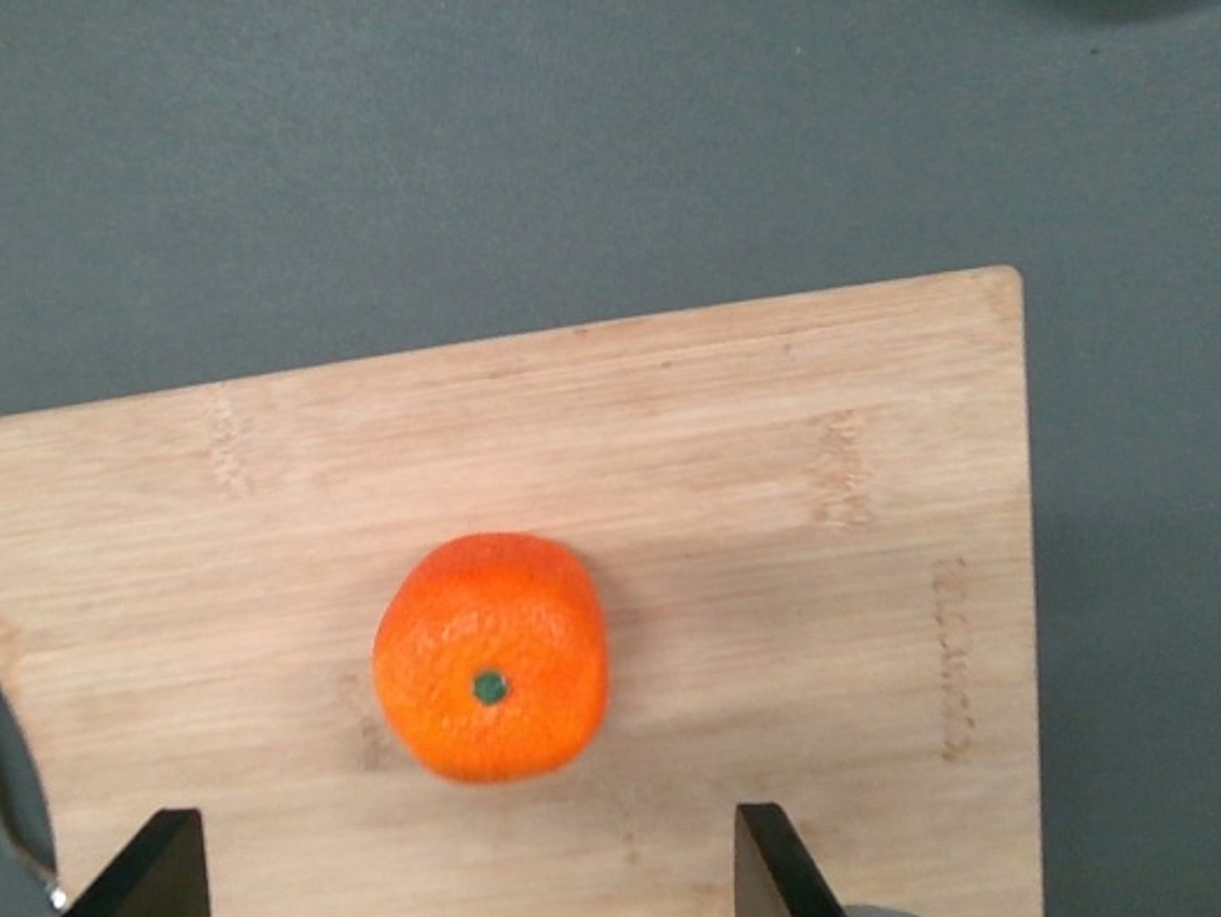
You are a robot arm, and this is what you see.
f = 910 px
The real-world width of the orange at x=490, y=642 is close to six centimetres.
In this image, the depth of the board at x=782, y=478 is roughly twenty-seven centimetres.
